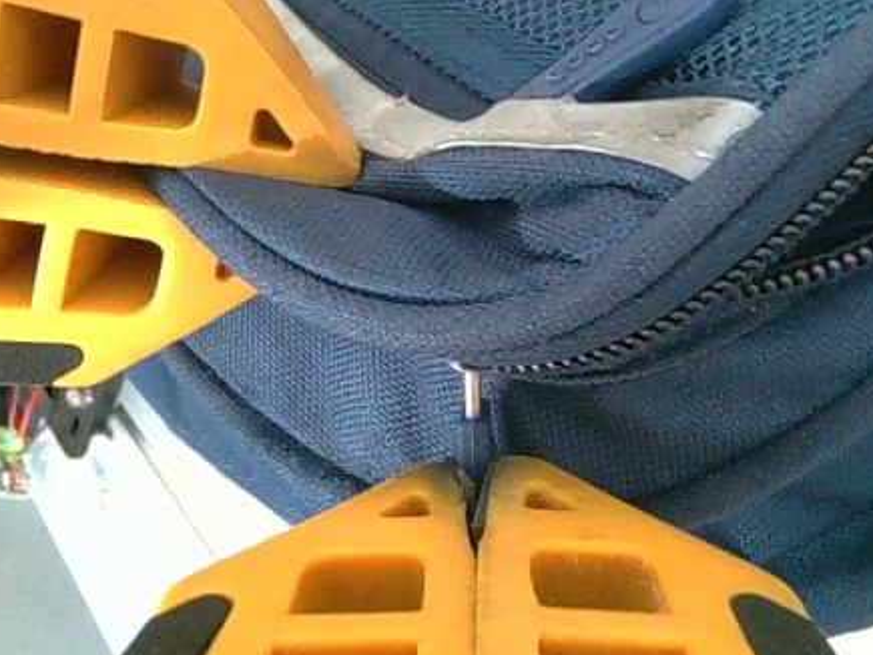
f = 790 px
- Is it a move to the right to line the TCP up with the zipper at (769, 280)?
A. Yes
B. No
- A
